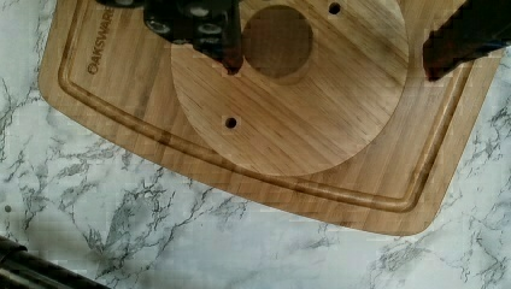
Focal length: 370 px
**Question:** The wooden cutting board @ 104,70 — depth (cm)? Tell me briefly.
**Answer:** Depth: 26.4 centimeters.

